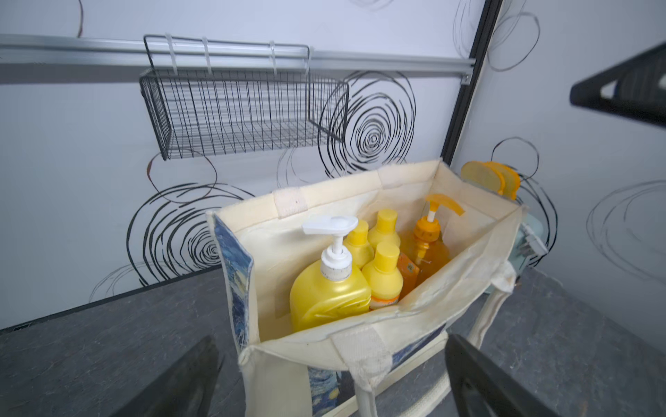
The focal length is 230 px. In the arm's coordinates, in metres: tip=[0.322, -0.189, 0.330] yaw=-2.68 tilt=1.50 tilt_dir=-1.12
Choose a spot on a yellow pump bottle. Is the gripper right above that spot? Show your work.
Yellow pump bottle: at (328, 292)
Spot straight below the gripper: below the image
Offset right in the image ≈ 0.004 m
Offset up in the image ≈ 0.116 m
Image right, in the arm's axes = (cos(yaw), sin(yaw)) = (cos(-2.68), sin(-2.68)) = (-0.895, -0.445)
Image up, in the arm's axes = (-sin(yaw), cos(yaw)) = (0.445, -0.895)
Move = offset right · image right + offset up · image up = 0.004 · (-0.895, -0.445) + 0.116 · (0.445, -0.895) = (0.048, -0.106) m
New position = tip + move = (0.322, -0.189) + (0.048, -0.106) = (0.370, -0.295) m
Distance to move = √(0.048² + (-0.106)²) = 0.116 m
Lined up (within 0.02 m)? 0.116 ≥ 0.02, so no
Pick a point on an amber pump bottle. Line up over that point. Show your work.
Amber pump bottle: at (425, 245)
Spot straight below the gripper: below the image
Offset right in the image ≈ 0.152 m
Offset up in the image ≈ 0.222 m
Image right, in the arm's axes = (cos(yaw), sin(yaw)) = (cos(-2.68), sin(-2.68)) = (-0.895, -0.445)
Image up, in the arm's axes = (-sin(yaw), cos(yaw)) = (0.445, -0.895)
Move = offset right · image right + offset up · image up = 0.152 · (-0.895, -0.445) + 0.222 · (0.445, -0.895) = (-0.037, -0.266) m
New position = tip + move = (0.322, -0.189) + (-0.037, -0.266) = (0.285, -0.455) m
Distance to move = √((-0.037)² + (-0.266)²) = 0.269 m
Lined up before moving (within 0.02 m)? 0.269 ≥ 0.02, so no
